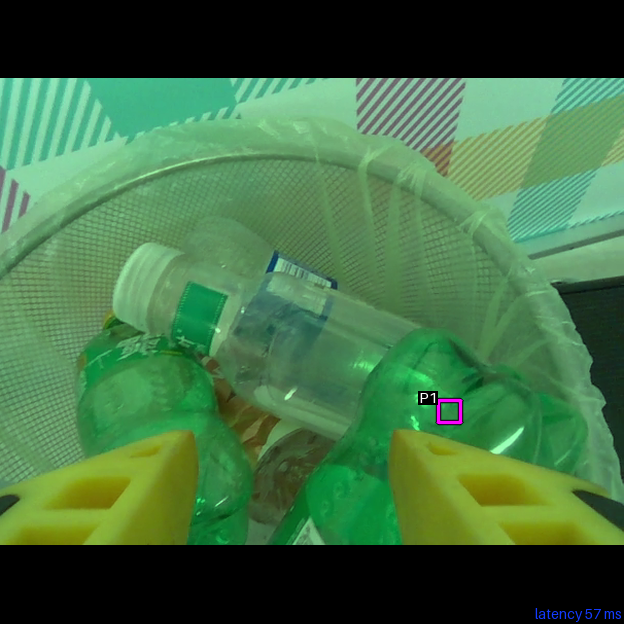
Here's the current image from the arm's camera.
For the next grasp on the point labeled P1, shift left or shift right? Right.
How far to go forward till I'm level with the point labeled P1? 2.0 cm.
